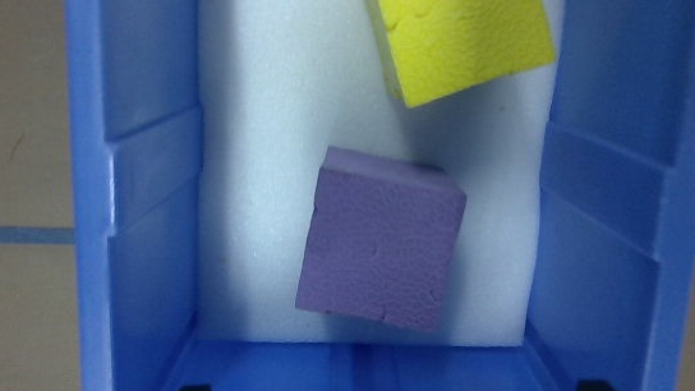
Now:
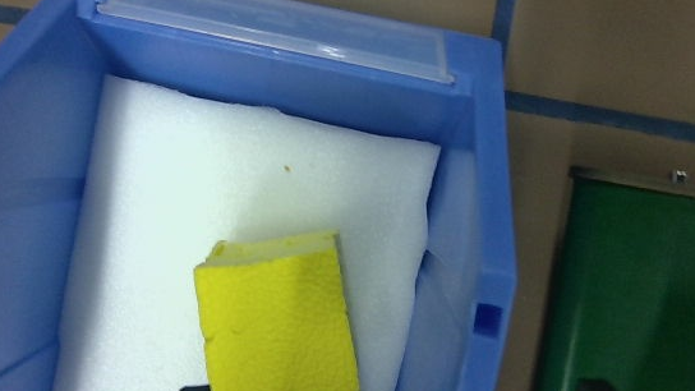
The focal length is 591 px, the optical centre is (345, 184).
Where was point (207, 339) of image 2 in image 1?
[389, 29]
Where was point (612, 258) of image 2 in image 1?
out of view
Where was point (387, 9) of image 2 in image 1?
out of view
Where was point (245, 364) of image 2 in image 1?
[434, 49]
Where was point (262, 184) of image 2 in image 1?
out of view
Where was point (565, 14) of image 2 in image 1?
out of view
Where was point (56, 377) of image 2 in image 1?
[206, 141]
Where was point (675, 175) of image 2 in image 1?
out of view
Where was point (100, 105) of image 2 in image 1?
out of view
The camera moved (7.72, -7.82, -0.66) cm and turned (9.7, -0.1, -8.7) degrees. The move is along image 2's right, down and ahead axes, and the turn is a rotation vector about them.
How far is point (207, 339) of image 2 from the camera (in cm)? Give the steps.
Match in image 1: (389, 29)
Lens distortion: small
Without the rotation = (389, 29) rotated by (-9.7, 0.1, 8.7) degrees = (404, 140)
Shift in y = 140 − 339 = -199 px
Pixels from centre = 140 − 184 = -44 px
Depth = (focal length × move down − pixels from centre × move ahead) ÷ shift = (591 × (-7.82) − (-44) × (-0.66)) ÷ (-199) = (-4621.62 − 29.04) ÷ (-199) = -4650.66 ÷ (-199) = 23.4 cm
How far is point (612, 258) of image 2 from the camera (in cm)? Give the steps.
Match in image 1: out of view, so can't triangulate
Depth ≈ 25.3 cm
